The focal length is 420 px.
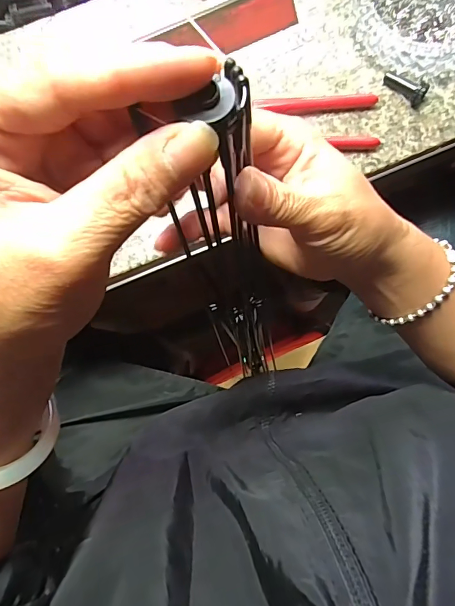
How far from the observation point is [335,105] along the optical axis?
0.358 meters

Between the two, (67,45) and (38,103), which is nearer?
(38,103)

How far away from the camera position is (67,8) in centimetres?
39.1

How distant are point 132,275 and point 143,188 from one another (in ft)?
0.807

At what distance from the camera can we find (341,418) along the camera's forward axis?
0.380m

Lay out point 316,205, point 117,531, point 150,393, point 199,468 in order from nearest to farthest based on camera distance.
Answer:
point 316,205, point 117,531, point 199,468, point 150,393

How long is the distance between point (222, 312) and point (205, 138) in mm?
765

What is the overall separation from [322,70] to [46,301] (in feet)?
1.141

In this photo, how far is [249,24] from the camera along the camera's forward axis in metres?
0.362

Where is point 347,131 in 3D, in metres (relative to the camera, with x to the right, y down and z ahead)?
(0.105, -0.150, 0.358)

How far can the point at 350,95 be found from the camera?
0.358 m

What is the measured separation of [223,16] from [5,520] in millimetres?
404

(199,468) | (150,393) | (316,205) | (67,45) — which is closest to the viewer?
(316,205)

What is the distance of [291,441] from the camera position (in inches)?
14.00

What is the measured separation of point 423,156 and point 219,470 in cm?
30.5

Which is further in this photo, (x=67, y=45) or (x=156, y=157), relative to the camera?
(x=67, y=45)

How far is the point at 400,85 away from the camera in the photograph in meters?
0.354

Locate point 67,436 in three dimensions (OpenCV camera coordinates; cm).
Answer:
(-17.4, 14.5, 47.8)

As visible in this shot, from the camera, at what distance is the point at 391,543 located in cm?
20.3

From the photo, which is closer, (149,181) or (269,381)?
(149,181)

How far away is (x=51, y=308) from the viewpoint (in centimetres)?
12.5

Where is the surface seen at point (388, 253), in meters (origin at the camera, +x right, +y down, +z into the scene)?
(0.086, -0.027, 0.219)

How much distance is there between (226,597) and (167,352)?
0.674 m
